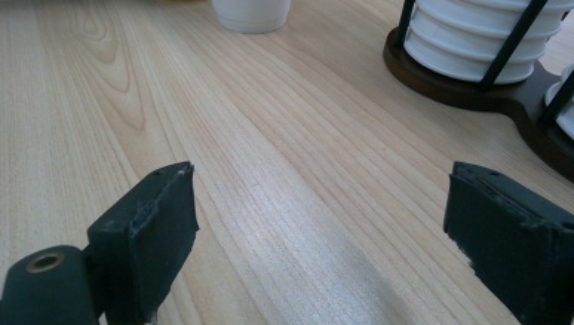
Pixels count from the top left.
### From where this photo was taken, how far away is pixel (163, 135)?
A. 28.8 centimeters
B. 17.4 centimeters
B

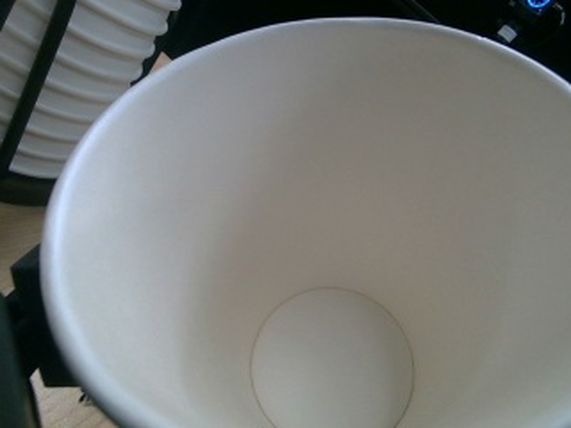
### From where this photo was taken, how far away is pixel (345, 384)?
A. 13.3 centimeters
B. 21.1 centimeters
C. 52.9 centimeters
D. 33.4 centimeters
A

